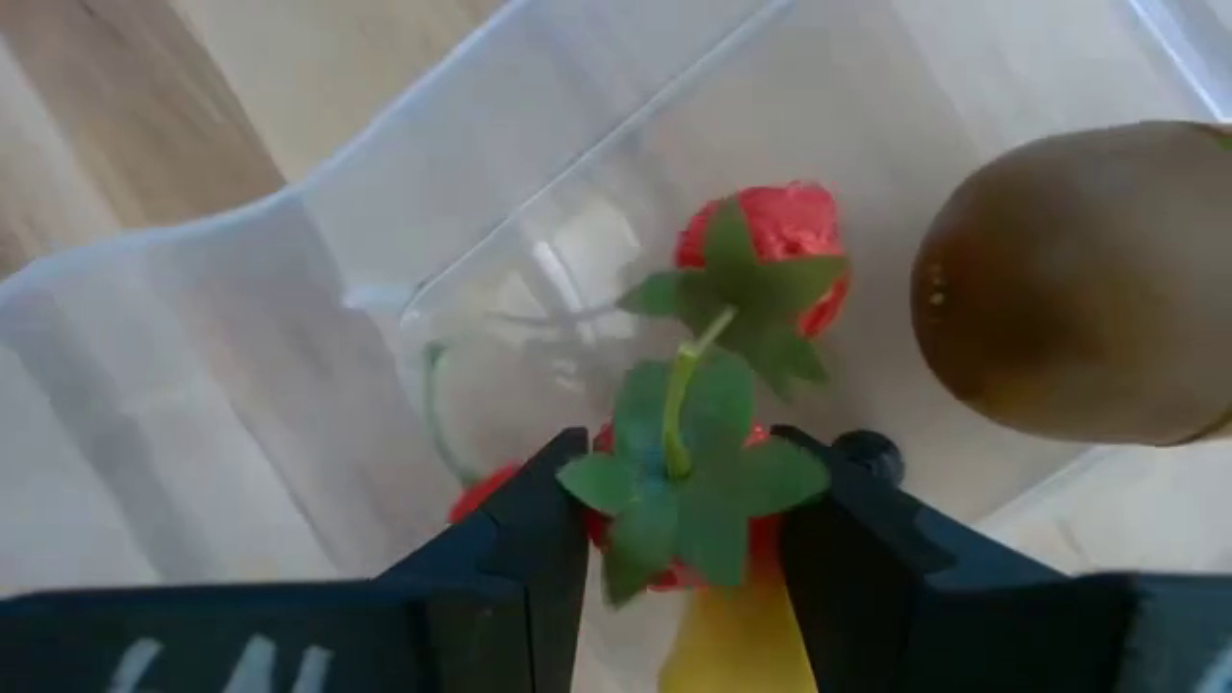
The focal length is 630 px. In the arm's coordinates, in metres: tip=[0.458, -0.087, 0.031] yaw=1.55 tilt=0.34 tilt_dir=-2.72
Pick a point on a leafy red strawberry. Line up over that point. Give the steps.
Leafy red strawberry: at (678, 482)
Where the gripper would land: (688, 453)
Gap right in the image ≈ 0.000 m
Gap up in the image ≈ 0.002 m
Image right, in the arm's axes = (cos(yaw), sin(yaw)) = (cos(1.55), sin(1.55)) = (0.021, 1.000)
Image up, in the arm's axes = (-sin(yaw), cos(yaw)) = (-1.000, 0.021)
Move = gap right × image right + gap up × image up = 0.000 × (0.021, 1.000) + 0.002 × (-1.000, 0.021) = (-0.002, 0.000) m
New position = tip + move = (0.458, -0.087) + (-0.002, 0.000) = (0.456, -0.087) m
Length of the move = √((-0.002)² + 0.000²) = 0.002 m
Lined up before the move (within 0.02 m)? 0.002 < 0.02, so yes
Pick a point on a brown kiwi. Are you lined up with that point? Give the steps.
Brown kiwi: at (1078, 280)
Where the gripper would land: (688, 453)
Gap right in the image ≈ 0.055 m
Gap up in the image ≈ 0.029 m
Image right, in the arm's axes = (cos(yaw), sin(yaw)) = (cos(1.55), sin(1.55)) = (0.021, 1.000)
Image up, in the arm's axes = (-sin(yaw), cos(yaw)) = (-1.000, 0.021)
Move = gap right × image right + gap up × image up = 0.055 × (0.021, 1.000) + 0.029 × (-1.000, 0.021) = (-0.028, 0.056) m
New position = tip + move = (0.458, -0.087) + (-0.028, 0.056) = (0.430, -0.031) m
Length of the move = √((-0.028)² + 0.056²) = 0.063 m
Lined up (within 0.02 m)? 0.063 ≥ 0.02, so no
